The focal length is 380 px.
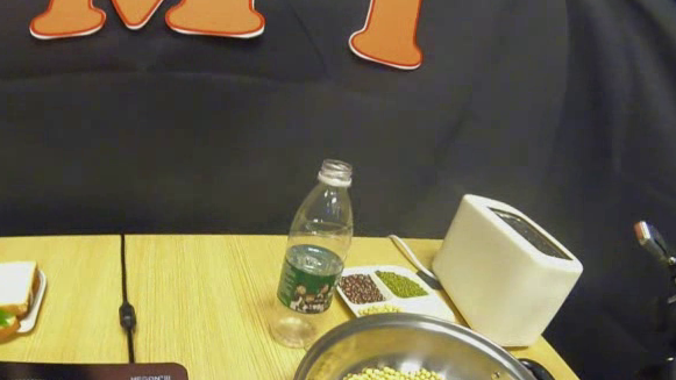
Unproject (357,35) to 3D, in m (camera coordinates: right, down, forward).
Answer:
(0.049, -0.283, 0.557)

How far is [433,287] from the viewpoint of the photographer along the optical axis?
58.9 cm

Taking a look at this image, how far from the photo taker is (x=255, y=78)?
53.4 centimetres

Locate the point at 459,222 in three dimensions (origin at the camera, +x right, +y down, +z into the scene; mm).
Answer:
(194, 48, 573)

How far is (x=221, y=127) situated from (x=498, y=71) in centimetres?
54.9

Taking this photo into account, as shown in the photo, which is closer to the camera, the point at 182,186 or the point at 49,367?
the point at 49,367

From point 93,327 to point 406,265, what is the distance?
51.4 centimetres

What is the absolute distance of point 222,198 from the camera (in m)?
0.614

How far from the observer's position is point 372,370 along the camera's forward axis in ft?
1.165

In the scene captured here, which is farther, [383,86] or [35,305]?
[383,86]

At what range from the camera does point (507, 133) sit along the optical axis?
0.758 m

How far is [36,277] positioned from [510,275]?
0.629m

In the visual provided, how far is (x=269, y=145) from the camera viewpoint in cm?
59.6

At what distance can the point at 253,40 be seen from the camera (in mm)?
508

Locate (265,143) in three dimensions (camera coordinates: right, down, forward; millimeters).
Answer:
(-111, -87, 591)

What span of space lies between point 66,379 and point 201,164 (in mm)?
428

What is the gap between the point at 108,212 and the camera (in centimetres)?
54.4

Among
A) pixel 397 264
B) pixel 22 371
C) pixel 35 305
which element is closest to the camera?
pixel 22 371

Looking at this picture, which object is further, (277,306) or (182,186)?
(182,186)

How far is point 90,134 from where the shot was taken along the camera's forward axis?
0.476 meters

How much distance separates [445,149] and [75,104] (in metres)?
0.651

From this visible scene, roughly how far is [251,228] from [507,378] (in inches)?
20.09

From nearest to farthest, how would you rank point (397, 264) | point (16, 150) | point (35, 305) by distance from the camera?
point (35, 305)
point (16, 150)
point (397, 264)
